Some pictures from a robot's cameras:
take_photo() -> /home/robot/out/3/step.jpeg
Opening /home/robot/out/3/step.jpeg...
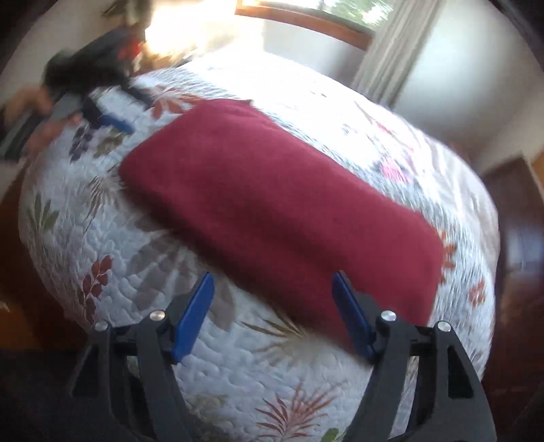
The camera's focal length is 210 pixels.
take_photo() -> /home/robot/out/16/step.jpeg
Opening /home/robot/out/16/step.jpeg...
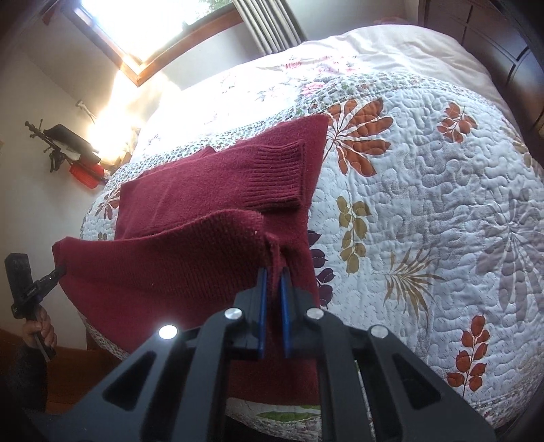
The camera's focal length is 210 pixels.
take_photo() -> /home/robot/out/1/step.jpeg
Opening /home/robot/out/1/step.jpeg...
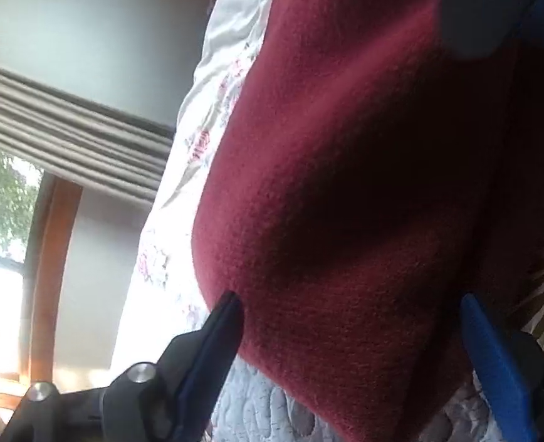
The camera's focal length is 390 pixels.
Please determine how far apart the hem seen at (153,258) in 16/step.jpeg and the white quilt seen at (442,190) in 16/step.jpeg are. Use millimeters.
A string stretched from the hem seen at (153,258) in 16/step.jpeg to the white quilt seen at (442,190) in 16/step.jpeg would measure 355 mm.
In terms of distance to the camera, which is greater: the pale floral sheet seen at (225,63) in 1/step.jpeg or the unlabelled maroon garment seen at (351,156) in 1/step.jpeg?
Measured from the camera, the farther of the pale floral sheet seen at (225,63) in 1/step.jpeg and the unlabelled maroon garment seen at (351,156) in 1/step.jpeg is the pale floral sheet.
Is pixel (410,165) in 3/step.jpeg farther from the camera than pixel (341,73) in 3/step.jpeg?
no
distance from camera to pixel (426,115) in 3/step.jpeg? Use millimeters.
The range from the camera to pixel (426,115) in 3/step.jpeg is 1206 mm.
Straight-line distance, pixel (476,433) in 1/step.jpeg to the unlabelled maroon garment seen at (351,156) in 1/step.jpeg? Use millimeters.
A straight line from pixel (476,433) in 1/step.jpeg to the unlabelled maroon garment seen at (351,156) in 1/step.jpeg would be 104 mm long.
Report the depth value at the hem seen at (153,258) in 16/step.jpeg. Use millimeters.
The camera's distance to the hem seen at (153,258) in 16/step.jpeg comes out to 180 mm.
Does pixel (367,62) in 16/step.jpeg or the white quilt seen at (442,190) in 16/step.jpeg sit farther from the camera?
Comparing the white quilt seen at (442,190) in 16/step.jpeg and pixel (367,62) in 16/step.jpeg, the more distant object is pixel (367,62) in 16/step.jpeg.
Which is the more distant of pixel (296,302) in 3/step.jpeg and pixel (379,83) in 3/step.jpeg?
Looking at pixel (296,302) in 3/step.jpeg and pixel (379,83) in 3/step.jpeg, the one further back is pixel (379,83) in 3/step.jpeg.
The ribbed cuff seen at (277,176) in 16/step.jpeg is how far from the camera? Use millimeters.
The camera's distance to the ribbed cuff seen at (277,176) in 16/step.jpeg comes out to 230 mm.
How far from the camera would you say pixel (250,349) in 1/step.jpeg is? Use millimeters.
Seen from the camera, pixel (250,349) in 1/step.jpeg lies at a depth of 133 mm.
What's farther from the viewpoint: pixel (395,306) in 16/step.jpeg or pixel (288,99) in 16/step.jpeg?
As for pixel (395,306) in 16/step.jpeg and pixel (288,99) in 16/step.jpeg, the farther away is pixel (288,99) in 16/step.jpeg.
